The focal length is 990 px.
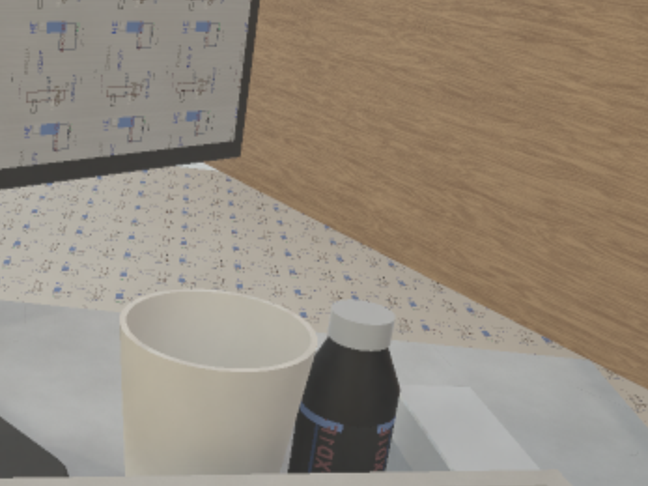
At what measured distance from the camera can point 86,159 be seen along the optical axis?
53.3 centimetres

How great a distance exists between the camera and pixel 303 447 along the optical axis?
1.571ft

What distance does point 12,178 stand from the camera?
1.629 feet

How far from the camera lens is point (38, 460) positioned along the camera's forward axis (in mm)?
499

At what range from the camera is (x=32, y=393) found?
22.98 inches
